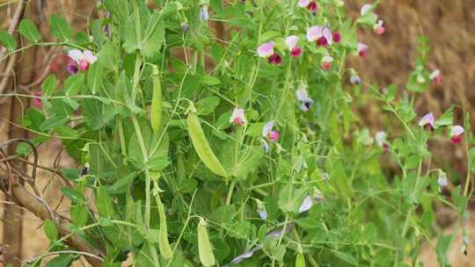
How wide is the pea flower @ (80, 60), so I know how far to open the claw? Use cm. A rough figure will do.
Around 3cm.
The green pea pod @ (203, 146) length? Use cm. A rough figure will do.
Around 7cm.
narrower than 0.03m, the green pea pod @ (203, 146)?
Yes.
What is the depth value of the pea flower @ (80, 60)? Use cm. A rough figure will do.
Around 119cm.
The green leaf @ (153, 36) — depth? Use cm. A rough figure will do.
Around 115cm.
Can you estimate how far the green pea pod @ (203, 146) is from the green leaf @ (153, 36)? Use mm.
Around 114mm.
